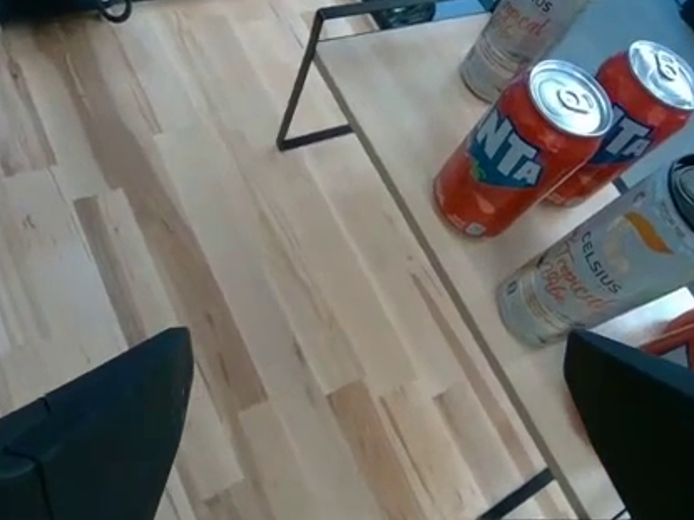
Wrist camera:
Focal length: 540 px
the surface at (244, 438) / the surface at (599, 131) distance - 0.340m
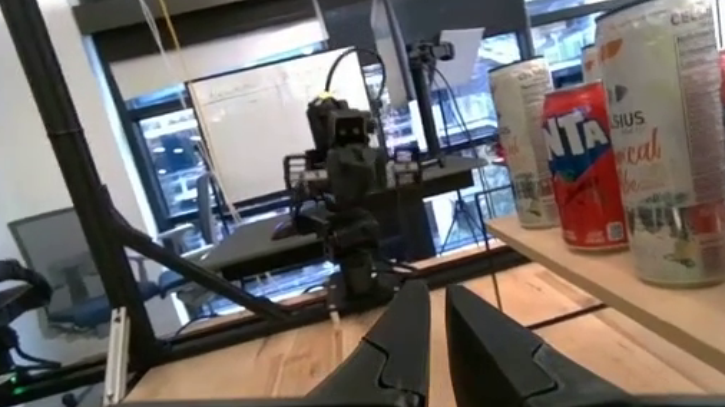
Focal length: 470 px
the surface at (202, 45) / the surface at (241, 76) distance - 0.559m
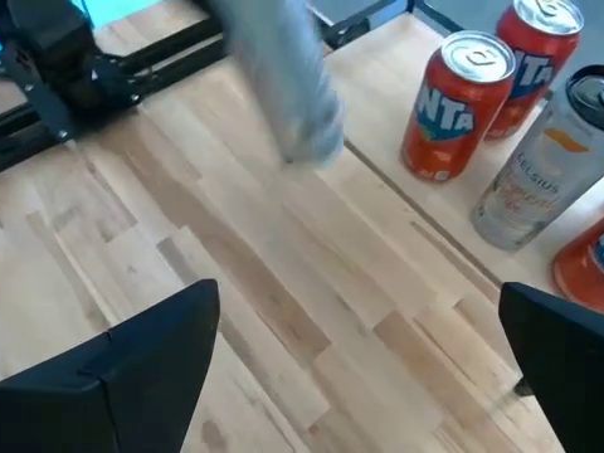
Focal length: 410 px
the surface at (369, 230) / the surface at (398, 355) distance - 0.159m
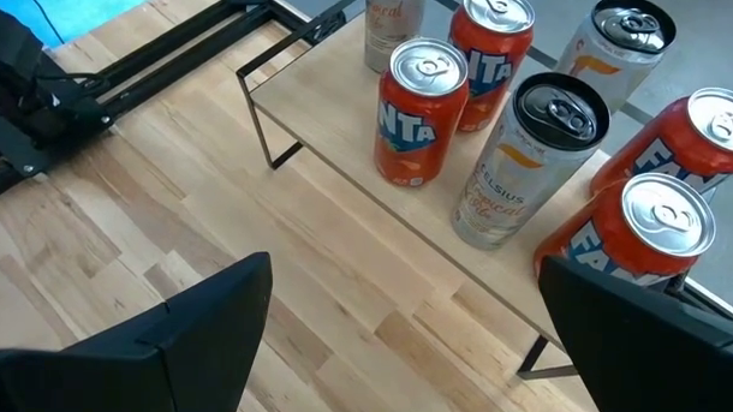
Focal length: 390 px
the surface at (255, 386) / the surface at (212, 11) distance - 0.581m
